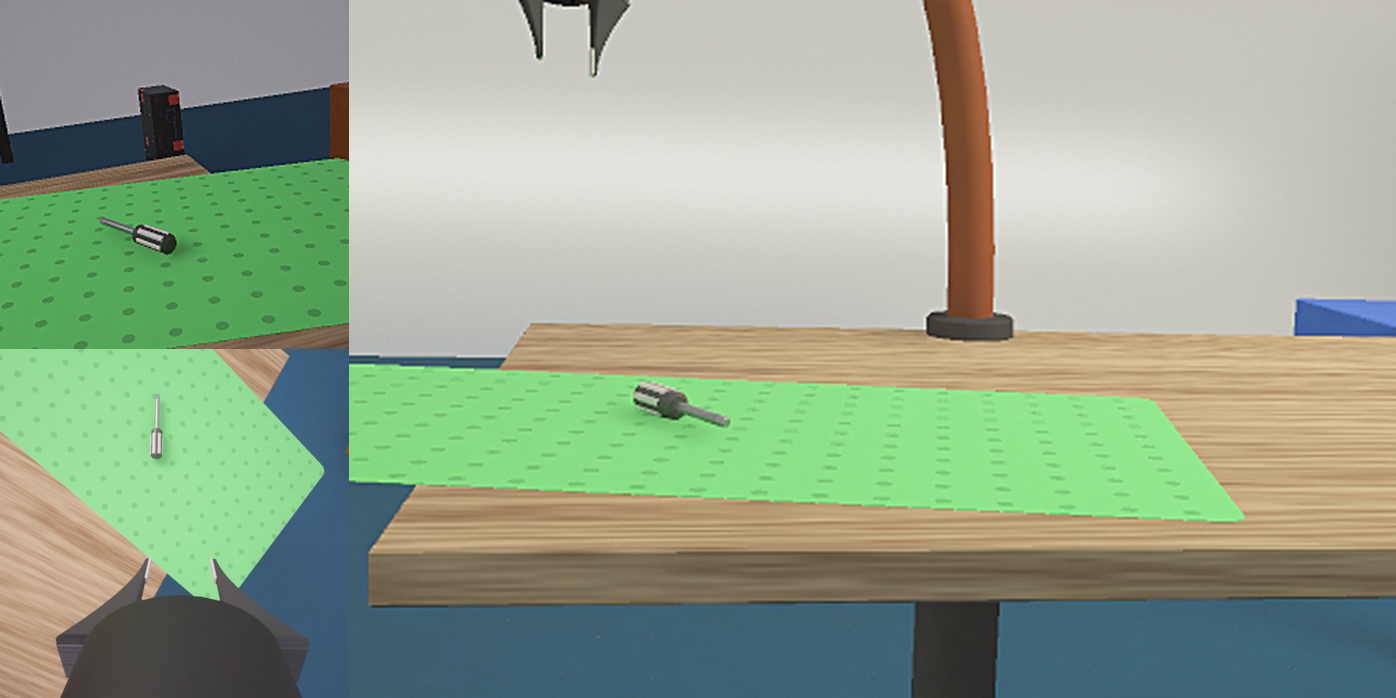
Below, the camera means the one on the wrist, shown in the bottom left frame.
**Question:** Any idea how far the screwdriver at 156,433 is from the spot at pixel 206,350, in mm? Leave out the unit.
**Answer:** 205

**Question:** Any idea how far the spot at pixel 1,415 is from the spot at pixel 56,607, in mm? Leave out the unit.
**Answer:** 316

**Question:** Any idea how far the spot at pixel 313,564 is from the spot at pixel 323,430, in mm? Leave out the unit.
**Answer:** 759

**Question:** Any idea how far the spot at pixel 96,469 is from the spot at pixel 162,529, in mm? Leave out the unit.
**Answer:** 151

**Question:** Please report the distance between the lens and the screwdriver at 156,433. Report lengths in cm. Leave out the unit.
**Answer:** 39.9

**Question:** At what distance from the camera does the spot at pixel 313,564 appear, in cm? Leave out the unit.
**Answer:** 127.1

